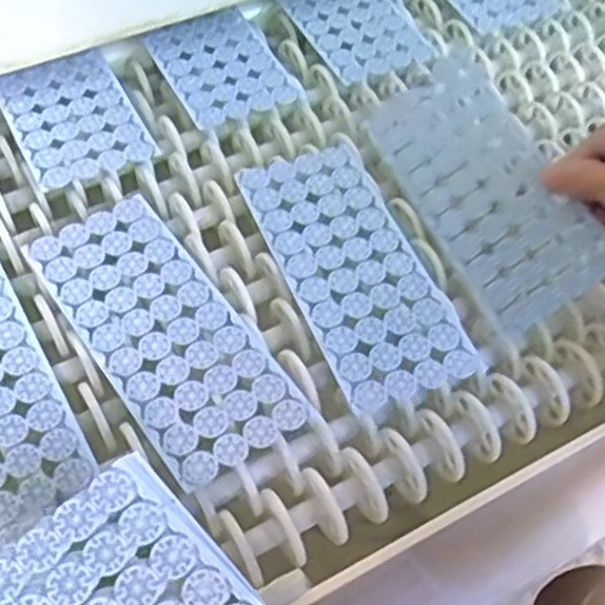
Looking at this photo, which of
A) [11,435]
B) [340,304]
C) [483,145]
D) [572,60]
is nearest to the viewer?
[11,435]

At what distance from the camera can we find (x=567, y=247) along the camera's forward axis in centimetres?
46.9

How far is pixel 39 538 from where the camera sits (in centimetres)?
33.3

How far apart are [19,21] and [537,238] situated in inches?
13.89

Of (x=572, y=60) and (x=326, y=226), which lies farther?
(x=572, y=60)

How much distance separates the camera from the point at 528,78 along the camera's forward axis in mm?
629

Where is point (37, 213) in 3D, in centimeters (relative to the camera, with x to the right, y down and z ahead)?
(-16.5, -5.5, 53.1)

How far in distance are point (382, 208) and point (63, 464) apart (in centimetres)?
24.6

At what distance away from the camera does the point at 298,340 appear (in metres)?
0.481

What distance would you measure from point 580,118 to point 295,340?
280 millimetres

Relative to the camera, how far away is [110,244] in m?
0.505

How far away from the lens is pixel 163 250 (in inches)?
19.75

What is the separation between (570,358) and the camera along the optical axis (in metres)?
0.471

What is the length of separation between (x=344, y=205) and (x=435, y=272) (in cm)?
7.3

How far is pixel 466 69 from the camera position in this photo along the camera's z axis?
0.628 m

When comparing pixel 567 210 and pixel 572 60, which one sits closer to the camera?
pixel 567 210

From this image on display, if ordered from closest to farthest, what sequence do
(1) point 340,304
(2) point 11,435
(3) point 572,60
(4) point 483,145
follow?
(2) point 11,435 → (1) point 340,304 → (4) point 483,145 → (3) point 572,60

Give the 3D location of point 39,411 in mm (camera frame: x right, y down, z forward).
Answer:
(-135, 56, 432)

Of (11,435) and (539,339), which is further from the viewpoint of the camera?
(539,339)

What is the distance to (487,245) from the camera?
0.498m

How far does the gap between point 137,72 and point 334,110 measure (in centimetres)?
14.6

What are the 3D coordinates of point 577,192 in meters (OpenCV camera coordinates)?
(0.154, -0.062, 0.468)

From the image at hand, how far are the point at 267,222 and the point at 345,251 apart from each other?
5.2 cm
